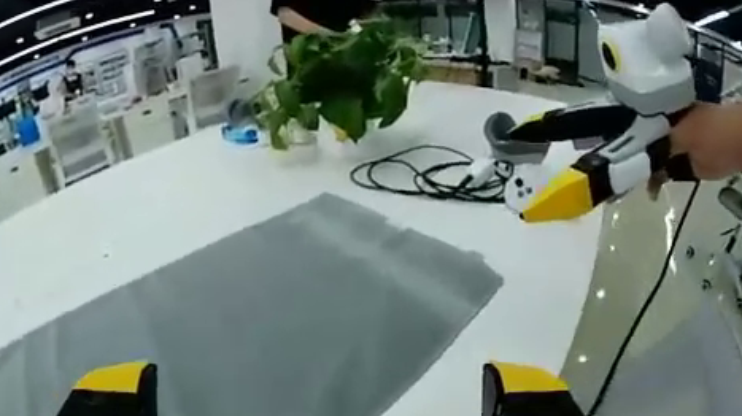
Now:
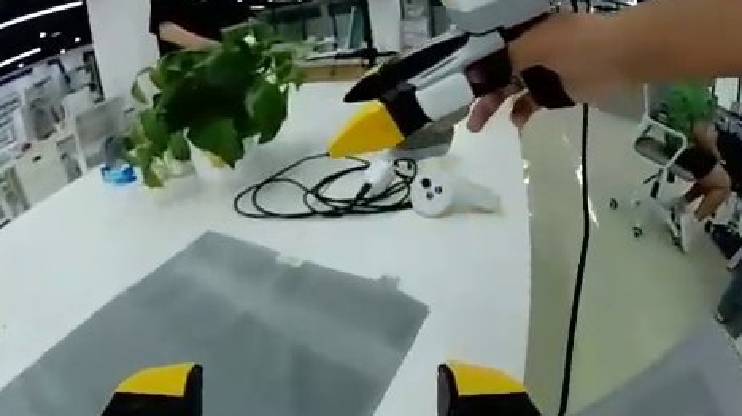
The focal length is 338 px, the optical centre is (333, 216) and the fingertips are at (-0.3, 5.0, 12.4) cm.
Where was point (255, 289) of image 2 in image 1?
[362, 243]
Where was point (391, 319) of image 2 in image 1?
[472, 283]
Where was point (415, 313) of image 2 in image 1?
[492, 282]
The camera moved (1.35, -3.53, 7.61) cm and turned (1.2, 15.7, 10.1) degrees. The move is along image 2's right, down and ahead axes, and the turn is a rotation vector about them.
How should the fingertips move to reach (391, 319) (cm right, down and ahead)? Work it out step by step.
Match in image 1: (472, 283)
Lens distortion: small
Without the rotation = (472, 283) rotated by (-1.2, -15.7, -10.1) degrees = (382, 269)
Shift in y = 269 - 319 = -50 px
Pixels from centre = 269 - 216 = 53 px
Depth = (focal length * move down - pixels from centre * move ahead) / shift = (338 * (-3.53) - 53 * 7.61) / (-50) = (-1193.14 - 403.33) / (-50) = -1596.47 / (-50) = 31.9 cm
Right of the camera ≈ 5.7 cm
Down from the camera ≈ 10.2 cm
From the fingertips = (right, down, depth) - fingertips = (5.7, 10.2, 31.9) - (-0.3, 5.0, 12.4) = (6.0, 5.2, 19.5) cm
Is that point where the fingertips would close? no
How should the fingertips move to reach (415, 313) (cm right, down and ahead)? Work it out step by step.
Match in image 1: (492, 282)
Lens distortion: large, but it has little effect on this depth
Without the rotation = (492, 282) rotated by (-1.2, -15.7, -10.1) degrees = (399, 265)
Shift in y = 265 - 313 = -48 px
Pixels from centre = 265 - 216 = 49 px
Depth = (focal length * move down - pixels from centre * move ahead) / shift = (338 * (-3.53) - 49 * 7.61) / (-48) = (-1193.14 - 372.89) / (-48) = -1566.03 / (-48) = 32.6 cm
Right of the camera ≈ 8.3 cm
Down from the camera ≈ 9.9 cm
From the fingertips = (right, down, depth) - fingertips = (8.3, 9.9, 32.6) - (-0.3, 5.0, 12.4) = (8.6, 4.9, 20.2) cm
Is that point where the fingertips would close? no
